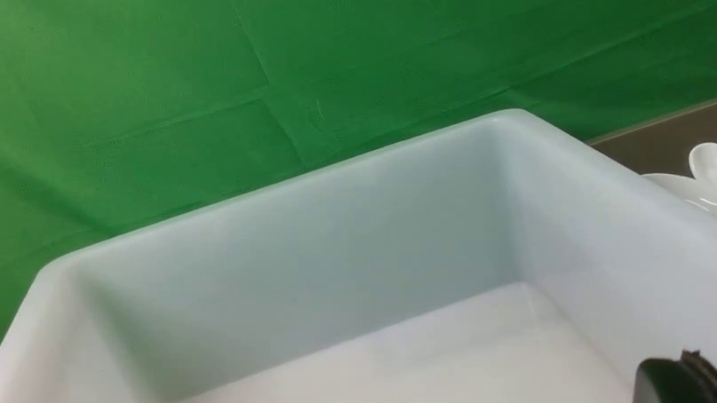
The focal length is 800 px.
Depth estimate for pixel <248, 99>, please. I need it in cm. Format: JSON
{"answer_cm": 65.1}
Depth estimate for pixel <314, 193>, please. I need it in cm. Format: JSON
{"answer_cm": 62.2}
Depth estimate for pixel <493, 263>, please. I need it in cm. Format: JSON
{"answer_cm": 66.8}
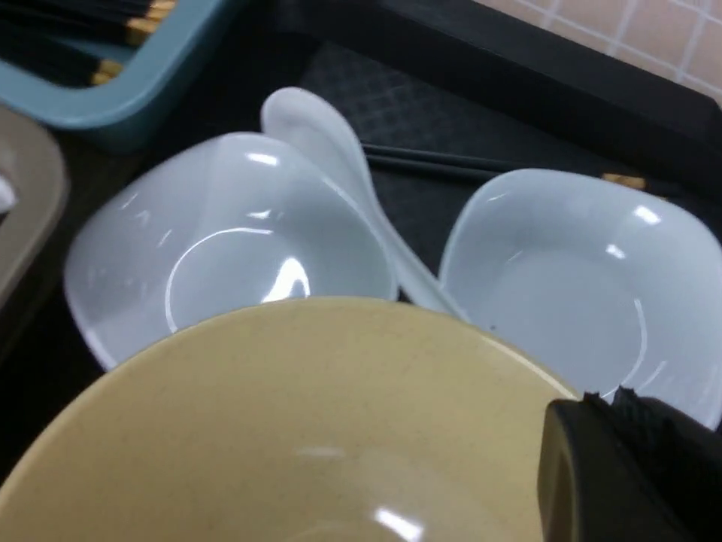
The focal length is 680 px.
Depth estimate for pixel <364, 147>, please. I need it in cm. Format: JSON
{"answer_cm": 34.7}
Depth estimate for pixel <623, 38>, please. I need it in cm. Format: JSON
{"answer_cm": 39.2}
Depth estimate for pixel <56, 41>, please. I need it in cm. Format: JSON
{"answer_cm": 35.6}
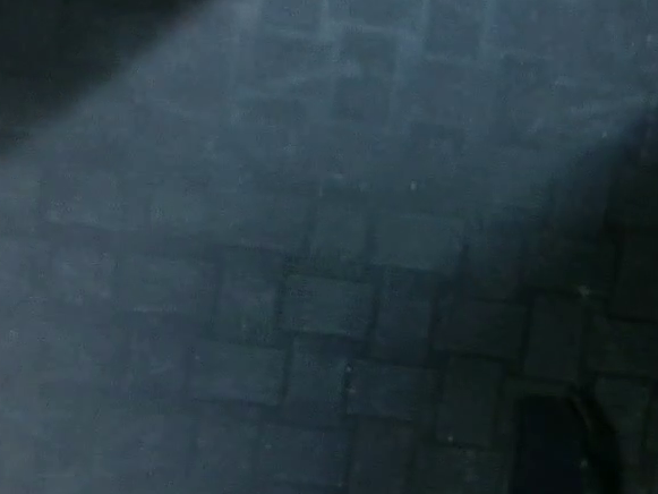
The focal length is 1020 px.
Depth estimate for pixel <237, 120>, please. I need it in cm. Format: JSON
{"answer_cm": 13.6}
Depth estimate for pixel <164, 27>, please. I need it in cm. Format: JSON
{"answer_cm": 13.4}
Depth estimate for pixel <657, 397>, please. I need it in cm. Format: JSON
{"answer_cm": 14.4}
